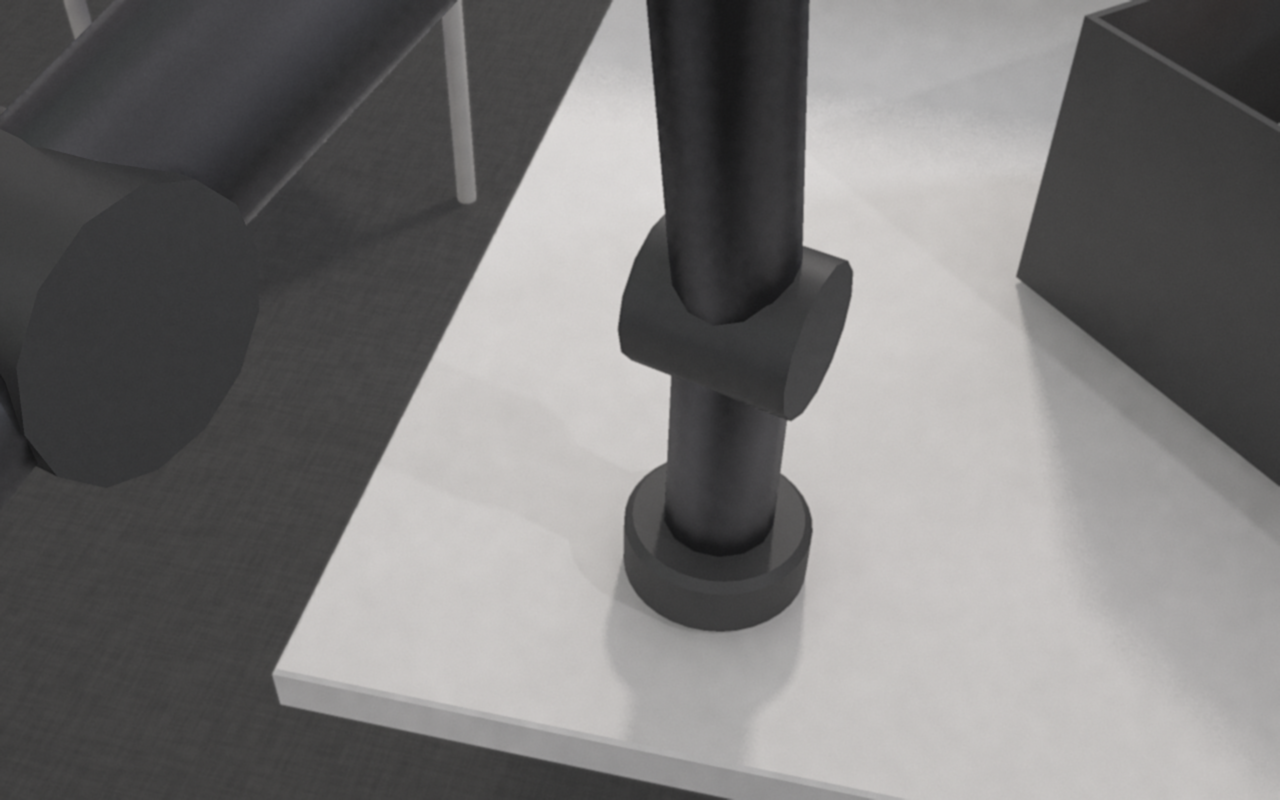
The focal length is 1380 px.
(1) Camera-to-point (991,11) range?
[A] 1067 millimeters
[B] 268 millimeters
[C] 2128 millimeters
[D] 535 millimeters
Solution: A
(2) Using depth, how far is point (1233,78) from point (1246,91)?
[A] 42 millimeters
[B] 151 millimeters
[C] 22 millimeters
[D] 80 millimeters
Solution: C
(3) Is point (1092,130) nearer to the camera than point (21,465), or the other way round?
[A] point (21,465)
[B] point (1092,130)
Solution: A
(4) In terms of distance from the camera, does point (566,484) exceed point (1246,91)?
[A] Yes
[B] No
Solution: B
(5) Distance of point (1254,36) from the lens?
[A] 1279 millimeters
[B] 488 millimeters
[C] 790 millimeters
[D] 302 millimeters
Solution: C
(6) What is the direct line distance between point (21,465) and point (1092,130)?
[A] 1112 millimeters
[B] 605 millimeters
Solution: B
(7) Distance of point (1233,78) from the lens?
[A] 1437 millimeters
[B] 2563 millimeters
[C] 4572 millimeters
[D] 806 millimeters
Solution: D
